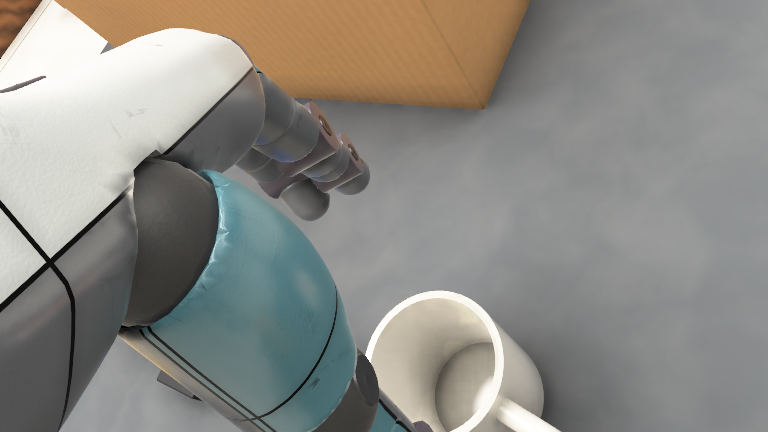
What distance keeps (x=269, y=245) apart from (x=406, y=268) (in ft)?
1.045

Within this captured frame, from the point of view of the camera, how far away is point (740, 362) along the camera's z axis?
288mm

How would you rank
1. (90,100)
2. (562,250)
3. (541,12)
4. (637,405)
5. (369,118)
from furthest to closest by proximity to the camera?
(369,118), (541,12), (562,250), (637,405), (90,100)

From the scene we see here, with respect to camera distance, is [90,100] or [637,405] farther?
[637,405]

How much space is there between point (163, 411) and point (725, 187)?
0.456 meters

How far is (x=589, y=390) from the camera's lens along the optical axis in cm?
31.7

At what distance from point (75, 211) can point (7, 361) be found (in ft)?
0.072

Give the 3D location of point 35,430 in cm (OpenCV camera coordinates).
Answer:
(-4.6, 2.8, 7.2)

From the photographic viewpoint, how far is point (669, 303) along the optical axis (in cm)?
31.7

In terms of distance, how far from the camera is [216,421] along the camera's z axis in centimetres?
43.8

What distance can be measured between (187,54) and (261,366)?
0.070 meters

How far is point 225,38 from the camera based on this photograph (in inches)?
5.71

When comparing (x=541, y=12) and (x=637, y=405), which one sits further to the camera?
(x=541, y=12)

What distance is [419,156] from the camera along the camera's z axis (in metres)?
0.460

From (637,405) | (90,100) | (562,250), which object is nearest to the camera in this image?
(90,100)

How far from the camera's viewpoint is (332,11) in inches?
16.12

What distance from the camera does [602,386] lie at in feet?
1.032

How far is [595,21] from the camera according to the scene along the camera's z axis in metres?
0.434

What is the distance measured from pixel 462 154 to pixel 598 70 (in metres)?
0.118

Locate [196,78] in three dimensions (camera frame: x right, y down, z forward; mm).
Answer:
(-40, -29, 118)

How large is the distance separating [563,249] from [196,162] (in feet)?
0.979

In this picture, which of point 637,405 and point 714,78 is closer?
point 637,405

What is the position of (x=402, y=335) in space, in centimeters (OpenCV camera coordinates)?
(1.0, 6.7, 31.0)
